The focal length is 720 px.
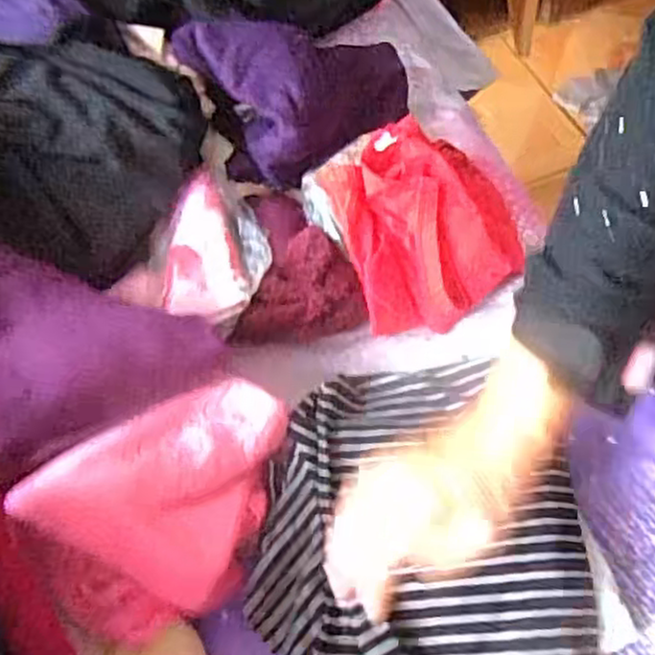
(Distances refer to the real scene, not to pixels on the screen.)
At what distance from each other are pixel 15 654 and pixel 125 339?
0.247m

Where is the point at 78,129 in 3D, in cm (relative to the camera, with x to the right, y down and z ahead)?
(-21.8, -17.4, 67.8)

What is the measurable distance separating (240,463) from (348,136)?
0.342 metres

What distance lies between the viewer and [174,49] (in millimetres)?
731

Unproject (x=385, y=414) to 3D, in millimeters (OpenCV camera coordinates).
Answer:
(51, 74, 596)

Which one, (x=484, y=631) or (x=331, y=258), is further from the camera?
(x=331, y=258)

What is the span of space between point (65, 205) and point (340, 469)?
363 millimetres

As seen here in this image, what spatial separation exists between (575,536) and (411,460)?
0.546 feet

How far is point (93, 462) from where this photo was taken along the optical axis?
0.531m

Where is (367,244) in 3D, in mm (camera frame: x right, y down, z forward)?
(40, -75, 670)

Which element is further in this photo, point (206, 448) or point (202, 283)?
point (202, 283)

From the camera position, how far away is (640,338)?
399mm

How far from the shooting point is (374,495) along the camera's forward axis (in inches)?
17.79

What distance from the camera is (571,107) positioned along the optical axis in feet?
5.724

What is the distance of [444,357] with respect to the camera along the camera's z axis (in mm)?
673

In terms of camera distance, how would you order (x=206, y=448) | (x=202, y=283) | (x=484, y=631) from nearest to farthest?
(x=484, y=631), (x=206, y=448), (x=202, y=283)

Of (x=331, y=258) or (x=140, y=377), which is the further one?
(x=331, y=258)

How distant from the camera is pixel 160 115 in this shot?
678 millimetres

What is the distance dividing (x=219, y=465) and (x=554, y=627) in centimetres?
27.2

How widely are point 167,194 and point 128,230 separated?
50 mm

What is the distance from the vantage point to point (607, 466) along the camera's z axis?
601 millimetres

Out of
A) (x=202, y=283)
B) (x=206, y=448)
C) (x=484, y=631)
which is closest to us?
(x=484, y=631)

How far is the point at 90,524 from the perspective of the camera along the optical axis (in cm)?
50.3
